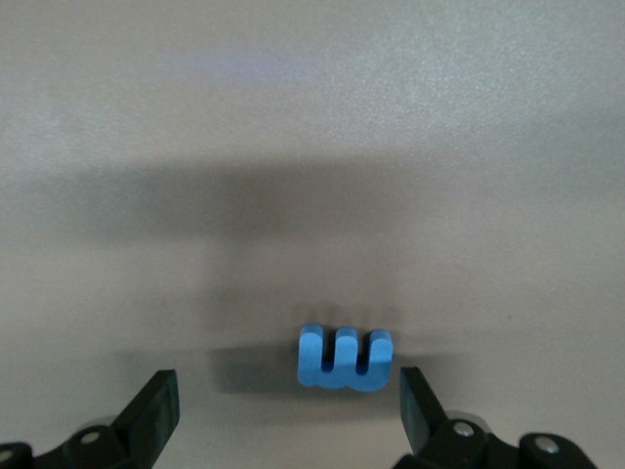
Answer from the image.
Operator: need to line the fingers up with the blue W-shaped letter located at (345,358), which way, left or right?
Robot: right
